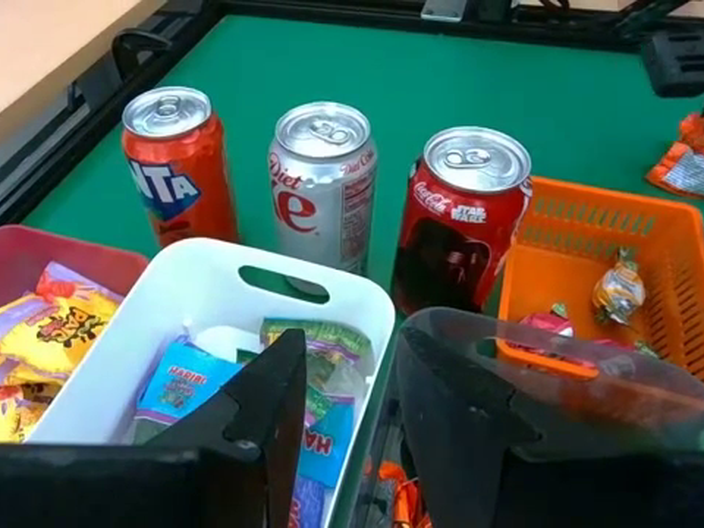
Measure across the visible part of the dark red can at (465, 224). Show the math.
True size ≈ 5.8 cm
Edge pixels: (404, 213), (514, 234)
Apparent size = √((514 - 404)² + (234 - 213)²) = 112 px
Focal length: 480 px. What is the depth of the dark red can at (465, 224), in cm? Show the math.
Distance = focal length · true size / apparent size = 480 · 5.8 / 112 = 24.9 cm
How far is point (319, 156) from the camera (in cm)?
25.8
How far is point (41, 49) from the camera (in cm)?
58.4
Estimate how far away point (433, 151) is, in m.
0.252
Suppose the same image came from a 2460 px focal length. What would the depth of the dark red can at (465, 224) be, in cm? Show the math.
Distance = focal length · true size / apparent size = 2460 · 5.8 / 112 = 127.4 cm
